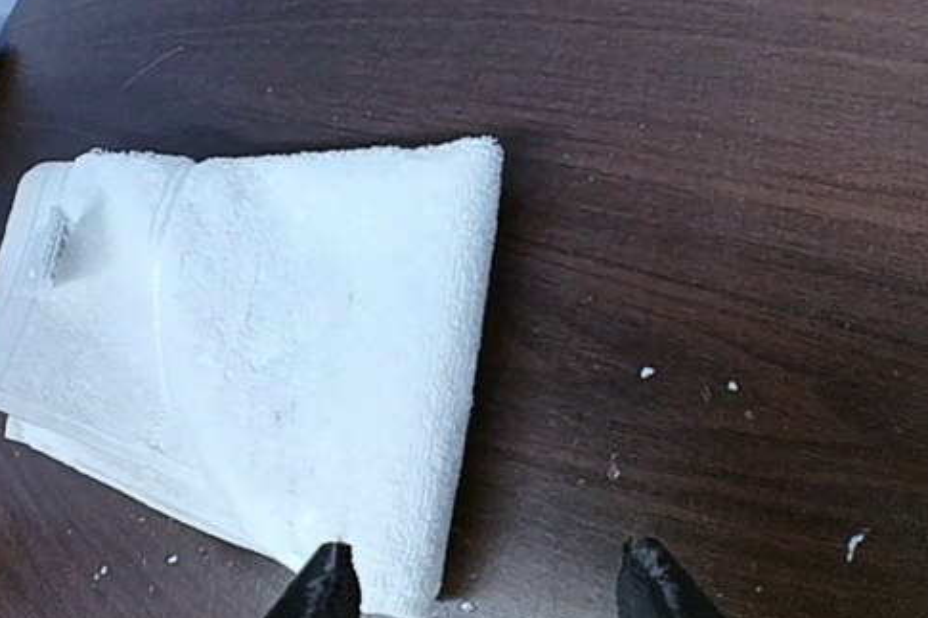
Is the towel at (240, 345) less than 0.3m from the gripper's fingertips? Format: JSON
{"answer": true}
